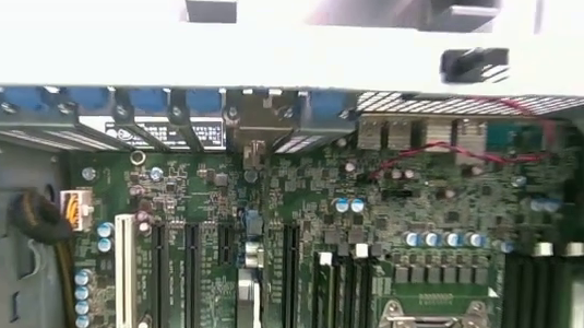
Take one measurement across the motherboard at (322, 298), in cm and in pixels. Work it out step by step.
Actual span ≈ 28.2 cm
Endpoints: (77, 326), (518, 277)
Span in the image = sqrt((518 - 77)^2 + (326 - 277)^2) = 444 px
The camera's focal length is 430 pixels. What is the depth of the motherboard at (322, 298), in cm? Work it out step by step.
Distance from the camera = focal length * actual span / span in the image = 430 * 28.2 / 444 = 27.3 cm
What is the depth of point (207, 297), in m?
0.273
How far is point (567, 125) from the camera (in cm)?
24.1
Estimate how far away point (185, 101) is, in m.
0.153
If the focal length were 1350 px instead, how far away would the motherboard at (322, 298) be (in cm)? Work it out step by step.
Distance from the camera = focal length * actual span / span in the image = 1350 * 28.2 / 444 = 85.7 cm
